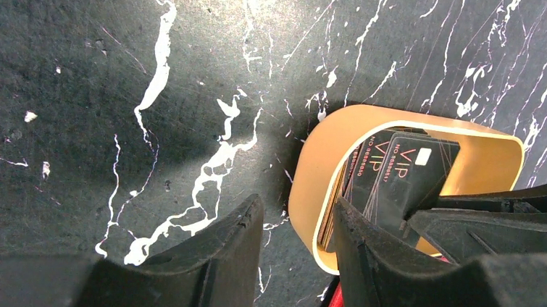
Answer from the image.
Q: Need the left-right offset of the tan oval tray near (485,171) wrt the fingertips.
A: 16.1 cm right.
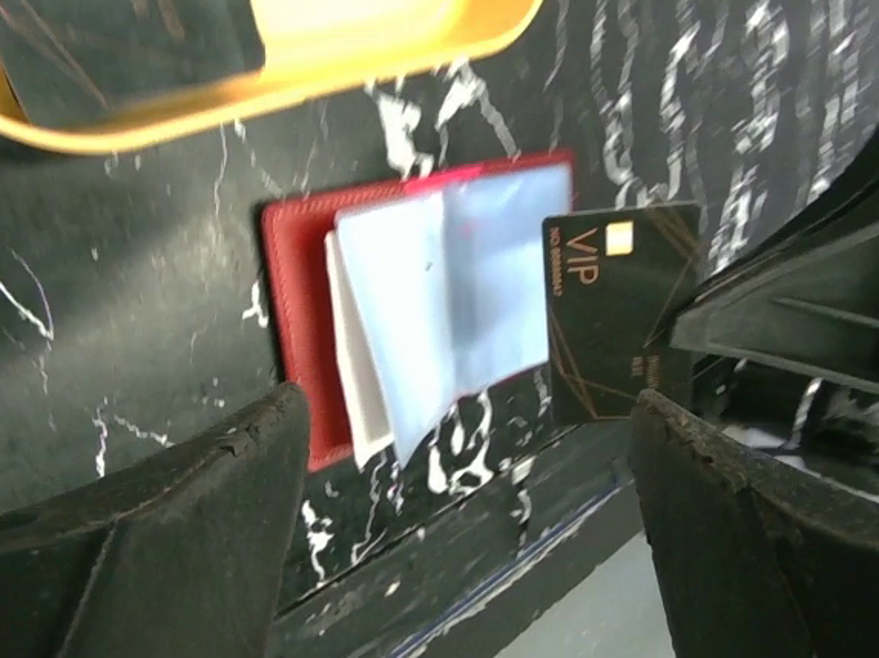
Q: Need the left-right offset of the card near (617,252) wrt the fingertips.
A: 5.0 cm right.
